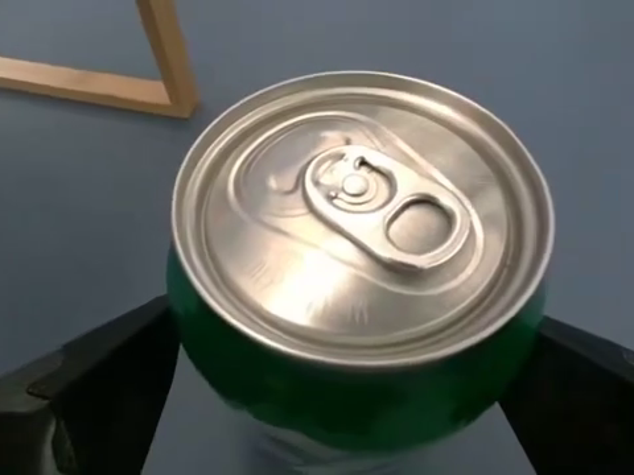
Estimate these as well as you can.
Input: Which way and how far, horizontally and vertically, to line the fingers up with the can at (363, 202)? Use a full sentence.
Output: The sideways and vertical offset from the gripper's axis to the can at (363, 202) is 0.004 m to the right and 0.035 m up.
